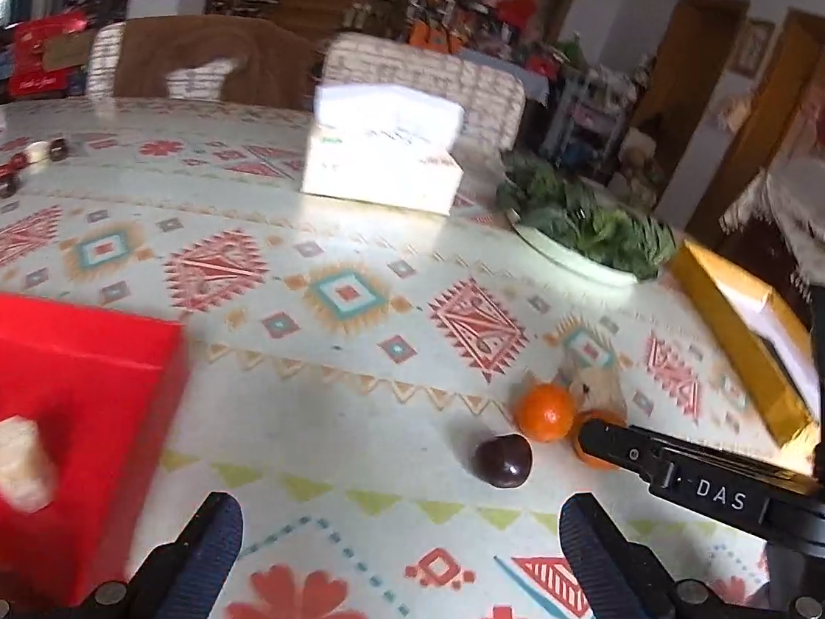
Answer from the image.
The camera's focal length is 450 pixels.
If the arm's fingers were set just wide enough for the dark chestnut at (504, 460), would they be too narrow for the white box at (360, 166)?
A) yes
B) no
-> A
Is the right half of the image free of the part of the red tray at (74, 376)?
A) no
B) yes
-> B
